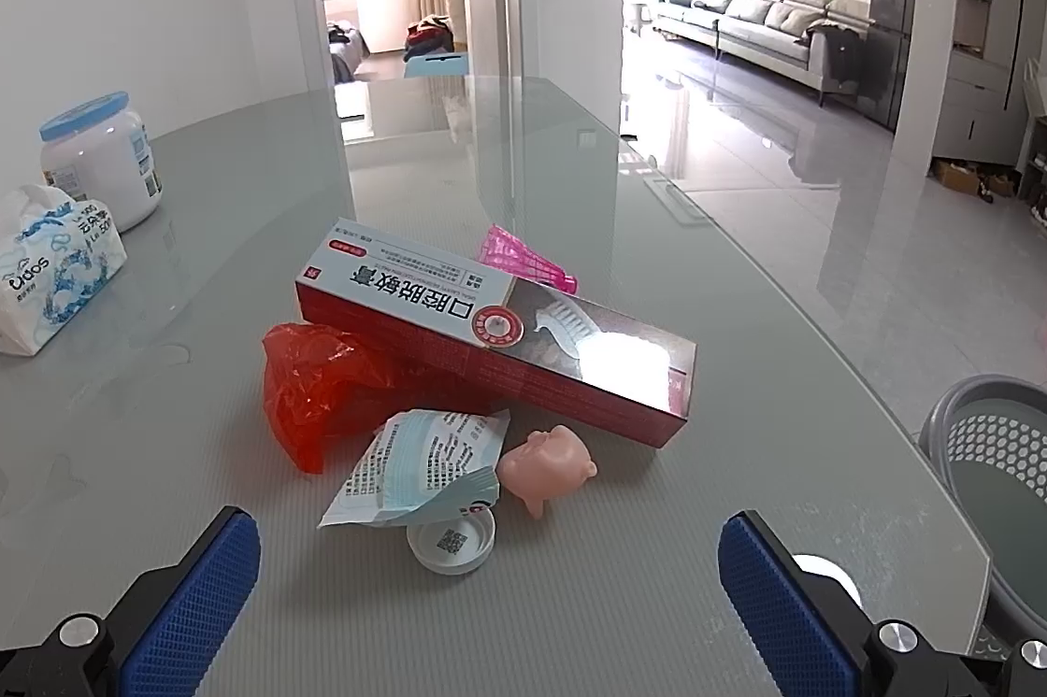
**The pink pig toy located at (547, 471) width? Tell me briefly.**
My estimate is 4.1 cm.

**Do you think the light-blue wrapper located at (421, 471) or the blue-lidded white jar located at (98, 158) is closer to the camera? Tell me briefly.**
The light-blue wrapper is closer.

**Which is farther from the spot the photo was taken from, the white cap located at (453, 546) or the tissue pack located at (47, 270)? Tell me briefly.**
The tissue pack sits farther back.

**Let me know the depth of the red toothpaste box located at (495, 331). Tell me briefly.**
27.7 cm from the camera.

